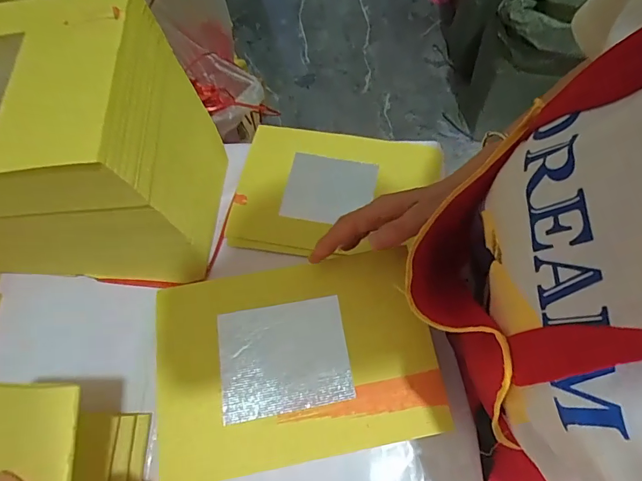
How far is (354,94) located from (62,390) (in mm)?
1653

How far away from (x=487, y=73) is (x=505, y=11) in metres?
0.36

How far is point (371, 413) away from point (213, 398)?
12.7cm

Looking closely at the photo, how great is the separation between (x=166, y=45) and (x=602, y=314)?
0.39m

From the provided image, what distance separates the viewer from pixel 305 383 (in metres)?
0.36

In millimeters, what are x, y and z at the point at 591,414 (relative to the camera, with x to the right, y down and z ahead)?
(112, 72, 172)

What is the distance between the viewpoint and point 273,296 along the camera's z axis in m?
0.39

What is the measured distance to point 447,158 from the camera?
5.401 ft

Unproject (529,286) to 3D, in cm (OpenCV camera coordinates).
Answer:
(10.4, 2.3, 20.8)

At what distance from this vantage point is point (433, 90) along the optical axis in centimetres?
175.6

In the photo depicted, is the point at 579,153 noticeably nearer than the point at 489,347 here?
Yes

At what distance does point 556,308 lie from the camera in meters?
0.20

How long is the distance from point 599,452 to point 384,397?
0.19 metres

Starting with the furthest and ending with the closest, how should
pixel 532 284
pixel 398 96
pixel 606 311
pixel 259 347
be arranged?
1. pixel 398 96
2. pixel 259 347
3. pixel 532 284
4. pixel 606 311

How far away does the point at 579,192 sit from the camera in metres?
0.20

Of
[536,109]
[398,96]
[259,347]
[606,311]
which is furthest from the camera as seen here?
[398,96]

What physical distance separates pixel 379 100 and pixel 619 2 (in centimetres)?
154.3

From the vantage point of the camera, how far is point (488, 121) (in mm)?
1484

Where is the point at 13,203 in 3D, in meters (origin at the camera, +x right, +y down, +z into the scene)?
(-0.227, -0.028, 0.335)

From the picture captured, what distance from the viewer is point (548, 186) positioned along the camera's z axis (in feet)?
0.68

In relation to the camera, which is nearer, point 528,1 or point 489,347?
point 489,347

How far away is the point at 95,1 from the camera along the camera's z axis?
1.070 ft

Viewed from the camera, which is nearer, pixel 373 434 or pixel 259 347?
pixel 373 434
